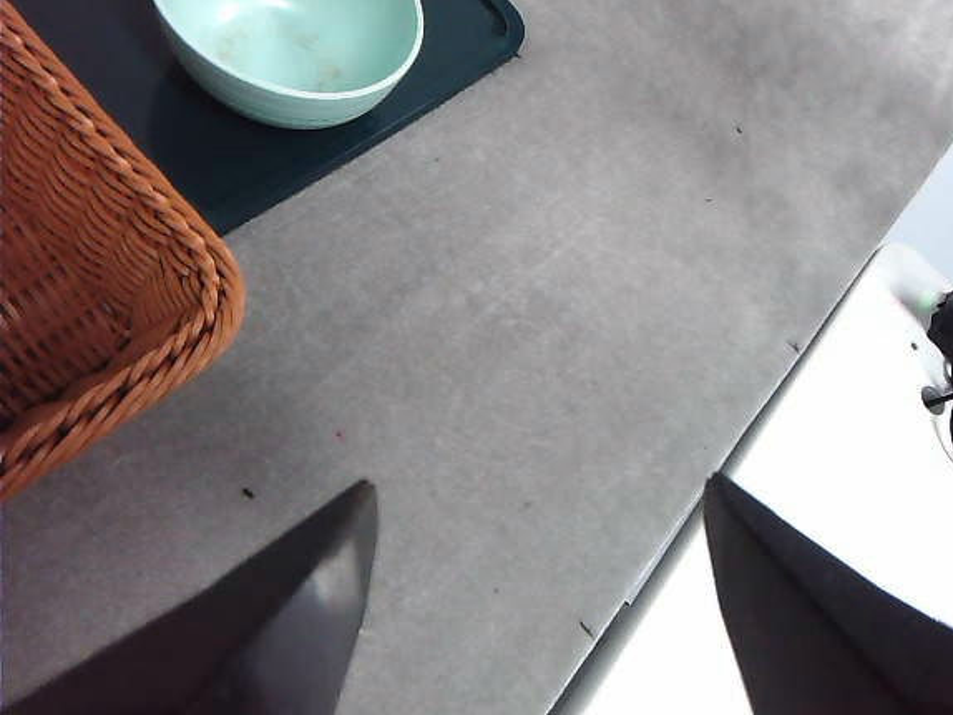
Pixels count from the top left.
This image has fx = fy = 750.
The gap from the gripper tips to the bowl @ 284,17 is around 360mm.
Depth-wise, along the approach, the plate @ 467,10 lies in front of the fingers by 394mm.
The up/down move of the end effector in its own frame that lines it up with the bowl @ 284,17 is 80mm up.
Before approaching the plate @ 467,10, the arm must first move 48mm to the left and 85mm up.
